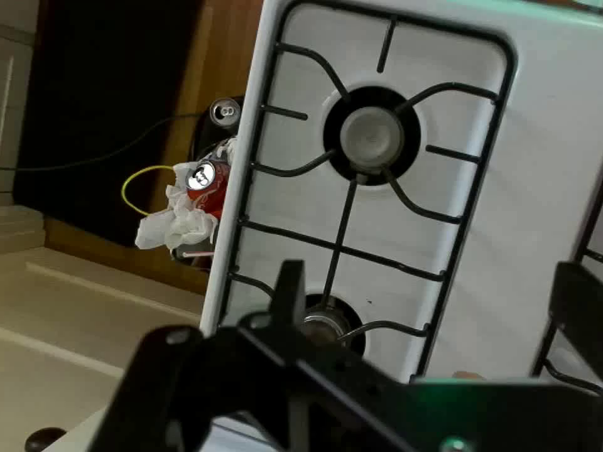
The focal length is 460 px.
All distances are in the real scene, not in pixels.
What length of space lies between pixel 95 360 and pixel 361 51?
3.013 feet

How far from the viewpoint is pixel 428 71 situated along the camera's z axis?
432 mm

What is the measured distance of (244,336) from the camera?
0.111 metres

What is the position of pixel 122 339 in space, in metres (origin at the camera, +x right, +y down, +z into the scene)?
(-0.434, 0.278, 1.162)

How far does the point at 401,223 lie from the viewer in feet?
1.548

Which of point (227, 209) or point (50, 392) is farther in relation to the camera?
point (50, 392)

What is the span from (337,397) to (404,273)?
409 millimetres

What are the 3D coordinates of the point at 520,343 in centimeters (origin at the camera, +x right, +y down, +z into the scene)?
(21.4, 11.5, 43.4)

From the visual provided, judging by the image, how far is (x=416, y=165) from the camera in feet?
1.497

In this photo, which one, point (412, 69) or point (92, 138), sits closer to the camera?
point (412, 69)

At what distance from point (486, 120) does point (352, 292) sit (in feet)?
0.733

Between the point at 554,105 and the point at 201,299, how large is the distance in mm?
1227

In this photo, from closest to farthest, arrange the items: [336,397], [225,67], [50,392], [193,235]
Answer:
[336,397]
[193,235]
[50,392]
[225,67]

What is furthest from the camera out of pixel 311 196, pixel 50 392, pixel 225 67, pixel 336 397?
pixel 225 67

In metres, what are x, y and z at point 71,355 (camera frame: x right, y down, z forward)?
(-0.497, 0.283, 1.048)

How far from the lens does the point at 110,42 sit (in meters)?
1.499

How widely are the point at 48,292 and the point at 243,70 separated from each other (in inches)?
32.82

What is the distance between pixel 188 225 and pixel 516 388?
69.9 centimetres

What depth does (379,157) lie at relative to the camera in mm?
457

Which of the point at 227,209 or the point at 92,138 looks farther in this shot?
the point at 92,138

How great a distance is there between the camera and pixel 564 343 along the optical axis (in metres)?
0.424

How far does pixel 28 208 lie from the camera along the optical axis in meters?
1.659

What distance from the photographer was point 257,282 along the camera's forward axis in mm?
472
